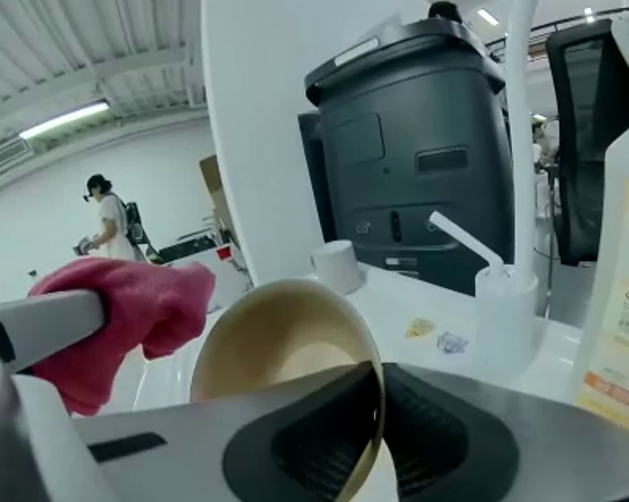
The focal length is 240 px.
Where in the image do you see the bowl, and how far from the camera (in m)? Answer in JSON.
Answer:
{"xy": [281, 368], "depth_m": 0.155}

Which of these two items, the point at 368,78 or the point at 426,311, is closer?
the point at 426,311

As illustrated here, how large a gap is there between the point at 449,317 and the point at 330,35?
6.816 ft

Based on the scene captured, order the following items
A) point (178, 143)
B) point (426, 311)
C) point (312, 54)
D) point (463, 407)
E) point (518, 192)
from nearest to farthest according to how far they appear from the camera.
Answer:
point (463, 407) < point (518, 192) < point (426, 311) < point (312, 54) < point (178, 143)

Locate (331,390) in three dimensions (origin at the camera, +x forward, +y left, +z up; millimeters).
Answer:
(82, -5, -51)

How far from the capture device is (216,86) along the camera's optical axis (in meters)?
0.61

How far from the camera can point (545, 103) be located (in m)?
2.56

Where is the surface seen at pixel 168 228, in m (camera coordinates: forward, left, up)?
(3.781, 2.357, 0.341)

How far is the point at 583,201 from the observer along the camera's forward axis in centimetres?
37.7

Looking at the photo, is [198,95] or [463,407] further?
[198,95]

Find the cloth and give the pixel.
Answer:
(125,320)

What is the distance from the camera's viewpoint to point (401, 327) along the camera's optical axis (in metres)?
0.33

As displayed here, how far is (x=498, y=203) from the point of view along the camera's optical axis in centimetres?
46.2

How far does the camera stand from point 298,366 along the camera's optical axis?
0.493ft

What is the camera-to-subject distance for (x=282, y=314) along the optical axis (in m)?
0.15

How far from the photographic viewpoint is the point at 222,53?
23.41 inches

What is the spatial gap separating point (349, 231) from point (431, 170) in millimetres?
342

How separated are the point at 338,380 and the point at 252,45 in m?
0.89

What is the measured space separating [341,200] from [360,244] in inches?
6.19
